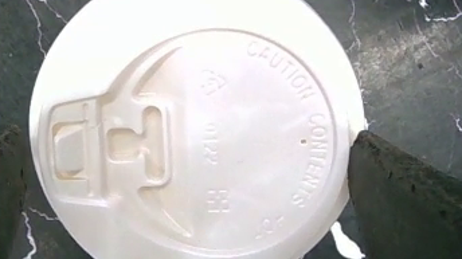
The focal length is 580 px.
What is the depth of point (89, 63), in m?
0.14
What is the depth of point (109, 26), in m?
0.14
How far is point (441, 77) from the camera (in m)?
0.26
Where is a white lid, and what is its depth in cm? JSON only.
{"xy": [195, 125], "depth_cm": 14.4}
